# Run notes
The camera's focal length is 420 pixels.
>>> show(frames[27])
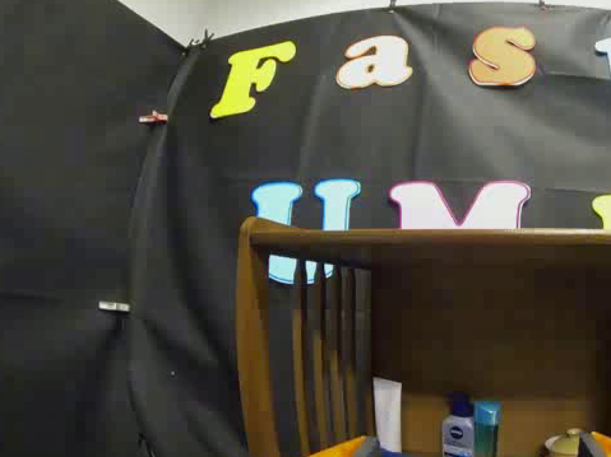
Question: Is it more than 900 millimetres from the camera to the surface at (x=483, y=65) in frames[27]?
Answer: yes

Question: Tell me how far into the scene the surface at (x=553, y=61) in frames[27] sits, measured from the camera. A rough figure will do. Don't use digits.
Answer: one thousand fifty-six millimetres

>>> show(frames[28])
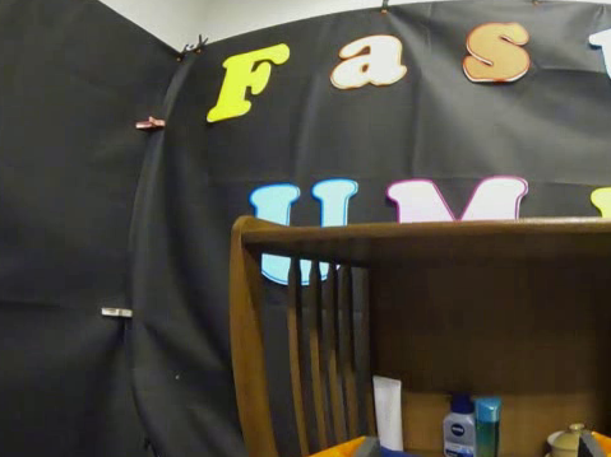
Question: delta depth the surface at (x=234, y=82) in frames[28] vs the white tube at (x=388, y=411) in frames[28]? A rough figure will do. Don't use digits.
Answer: eight hundred sixty-two millimetres

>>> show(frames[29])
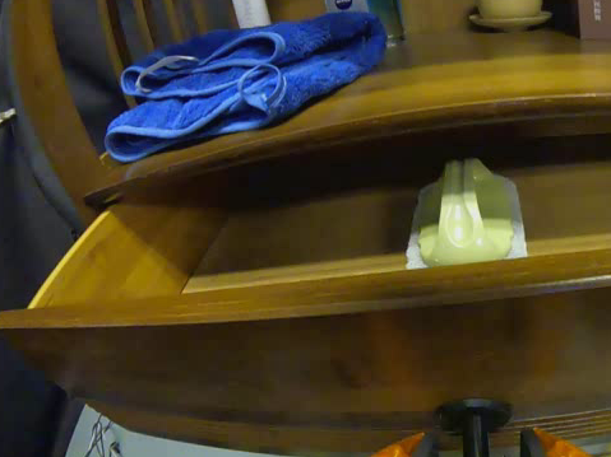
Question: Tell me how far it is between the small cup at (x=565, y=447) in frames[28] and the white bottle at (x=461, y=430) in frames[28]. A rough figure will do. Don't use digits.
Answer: one hundred sixty-three millimetres

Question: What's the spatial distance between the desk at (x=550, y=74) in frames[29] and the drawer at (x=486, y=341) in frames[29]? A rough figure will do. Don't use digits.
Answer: one hundred ninety-two millimetres

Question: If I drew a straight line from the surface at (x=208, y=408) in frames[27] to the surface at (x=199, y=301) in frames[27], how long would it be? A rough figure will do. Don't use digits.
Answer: three hundred eighty-six millimetres

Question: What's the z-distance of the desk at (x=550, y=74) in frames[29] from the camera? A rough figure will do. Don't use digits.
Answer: one hundred ninety-eight millimetres

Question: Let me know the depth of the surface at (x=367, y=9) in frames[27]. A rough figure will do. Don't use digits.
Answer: one thousand three hundred seventy-six millimetres

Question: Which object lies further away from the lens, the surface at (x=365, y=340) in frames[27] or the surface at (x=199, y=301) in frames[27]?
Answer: the surface at (x=199, y=301) in frames[27]

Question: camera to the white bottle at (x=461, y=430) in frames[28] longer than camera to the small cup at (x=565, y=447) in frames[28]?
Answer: yes

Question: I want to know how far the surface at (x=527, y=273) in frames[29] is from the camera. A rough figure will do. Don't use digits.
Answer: ninety-six millimetres

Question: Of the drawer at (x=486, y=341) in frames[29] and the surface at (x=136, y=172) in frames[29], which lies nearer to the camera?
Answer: the drawer at (x=486, y=341) in frames[29]

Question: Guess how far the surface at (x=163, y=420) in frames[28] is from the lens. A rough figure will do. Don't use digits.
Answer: one thousand two hundred forty-three millimetres

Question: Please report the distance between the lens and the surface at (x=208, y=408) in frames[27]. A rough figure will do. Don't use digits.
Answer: one thousand two hundred seven millimetres

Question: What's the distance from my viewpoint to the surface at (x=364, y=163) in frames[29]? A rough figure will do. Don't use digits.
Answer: four hundred ten millimetres

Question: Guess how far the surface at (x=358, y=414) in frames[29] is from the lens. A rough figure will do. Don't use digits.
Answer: one hundred thirty-eight millimetres

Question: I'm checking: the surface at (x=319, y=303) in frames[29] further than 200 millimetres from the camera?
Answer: no

